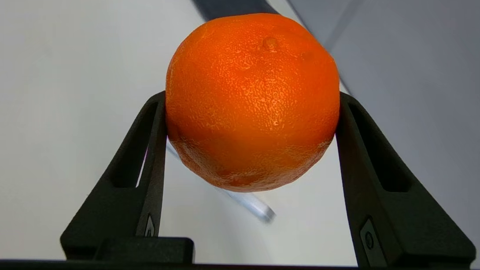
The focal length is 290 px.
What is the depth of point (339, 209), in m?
0.302
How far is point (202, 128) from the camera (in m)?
0.100
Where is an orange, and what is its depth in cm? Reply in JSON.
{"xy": [251, 104], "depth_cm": 9.3}
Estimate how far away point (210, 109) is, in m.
0.097
